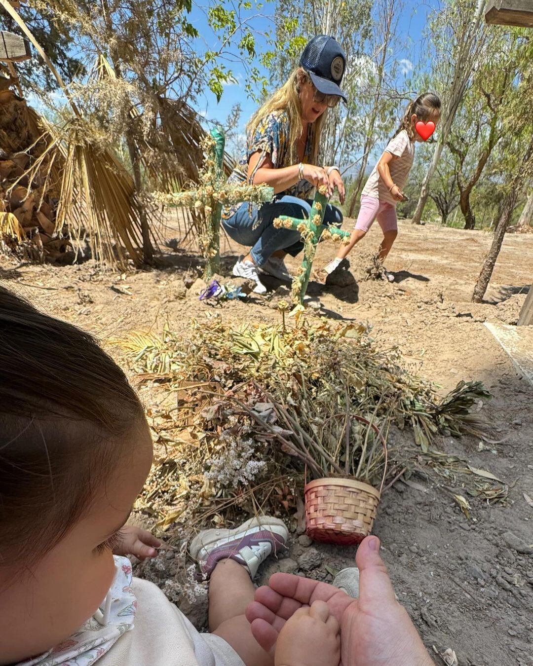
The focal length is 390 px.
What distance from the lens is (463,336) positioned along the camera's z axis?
264cm

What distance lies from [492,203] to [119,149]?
19327 millimetres

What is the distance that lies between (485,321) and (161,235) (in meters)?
3.44

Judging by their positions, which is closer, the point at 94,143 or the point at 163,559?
the point at 163,559

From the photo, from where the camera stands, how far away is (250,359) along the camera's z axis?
6.70 ft

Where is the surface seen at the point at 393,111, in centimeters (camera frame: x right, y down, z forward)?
(442, -773, 1349)

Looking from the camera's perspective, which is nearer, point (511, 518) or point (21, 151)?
point (511, 518)

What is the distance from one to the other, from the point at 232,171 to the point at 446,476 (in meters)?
2.98

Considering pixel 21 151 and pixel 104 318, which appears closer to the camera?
pixel 104 318

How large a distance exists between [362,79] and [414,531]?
15.3 meters

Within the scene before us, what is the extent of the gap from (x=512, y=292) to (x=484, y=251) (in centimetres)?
249

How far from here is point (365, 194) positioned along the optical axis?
13.3ft

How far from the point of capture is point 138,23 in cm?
313

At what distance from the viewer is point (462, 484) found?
1.56 meters

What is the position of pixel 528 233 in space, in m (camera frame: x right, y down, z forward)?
(6.52, -2.47, 9.60)

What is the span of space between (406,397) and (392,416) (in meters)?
0.16

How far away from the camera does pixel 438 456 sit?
5.47 ft

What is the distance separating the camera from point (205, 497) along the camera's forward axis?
145 cm

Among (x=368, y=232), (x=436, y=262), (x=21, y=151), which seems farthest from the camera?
(x=368, y=232)

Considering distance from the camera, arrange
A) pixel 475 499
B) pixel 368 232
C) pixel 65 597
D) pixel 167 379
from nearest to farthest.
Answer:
pixel 65 597 → pixel 475 499 → pixel 167 379 → pixel 368 232

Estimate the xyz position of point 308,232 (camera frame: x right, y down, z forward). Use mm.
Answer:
(281, -679, 2600)

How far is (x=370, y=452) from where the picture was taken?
1.47m

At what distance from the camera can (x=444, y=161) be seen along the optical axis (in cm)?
1565
